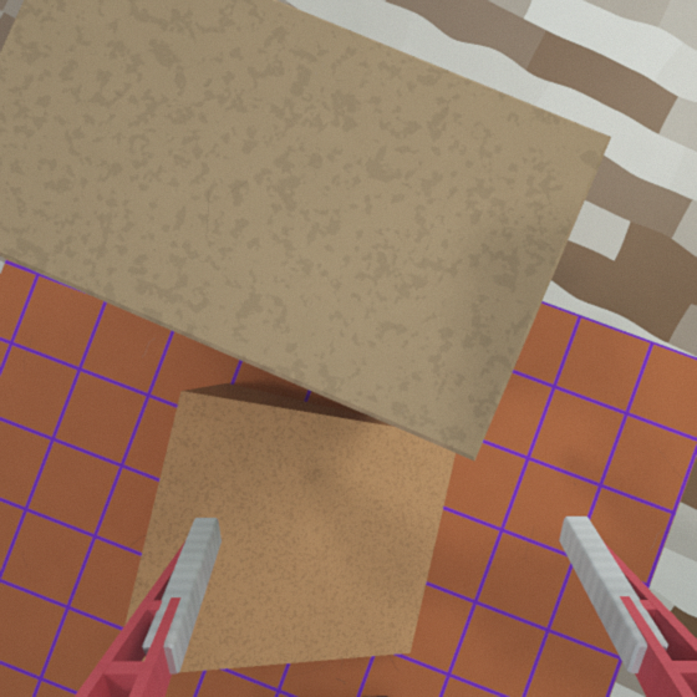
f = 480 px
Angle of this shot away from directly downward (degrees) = 2
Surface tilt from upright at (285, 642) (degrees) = 62
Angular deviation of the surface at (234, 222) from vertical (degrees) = 90
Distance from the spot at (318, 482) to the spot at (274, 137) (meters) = 0.15
